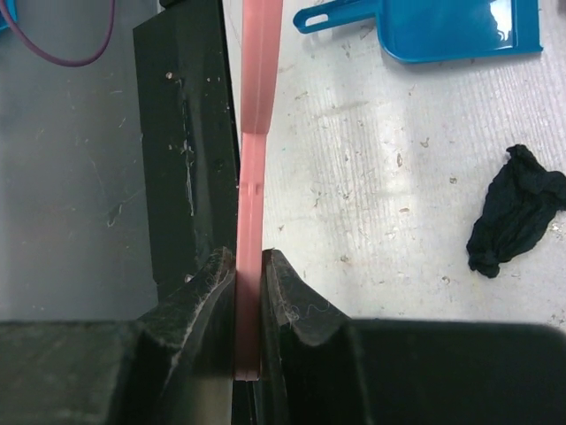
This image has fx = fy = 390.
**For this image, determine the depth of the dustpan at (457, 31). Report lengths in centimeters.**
That's 31.4 cm.

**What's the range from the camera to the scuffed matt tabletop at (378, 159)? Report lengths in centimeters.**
About 33.9 cm.

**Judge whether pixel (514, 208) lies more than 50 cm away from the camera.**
No

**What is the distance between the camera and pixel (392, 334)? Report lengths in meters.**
It's 0.034 m away.

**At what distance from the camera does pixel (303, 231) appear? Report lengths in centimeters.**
Approximately 36.7 cm.

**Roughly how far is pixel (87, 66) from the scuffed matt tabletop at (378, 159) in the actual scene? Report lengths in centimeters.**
~44.3 cm

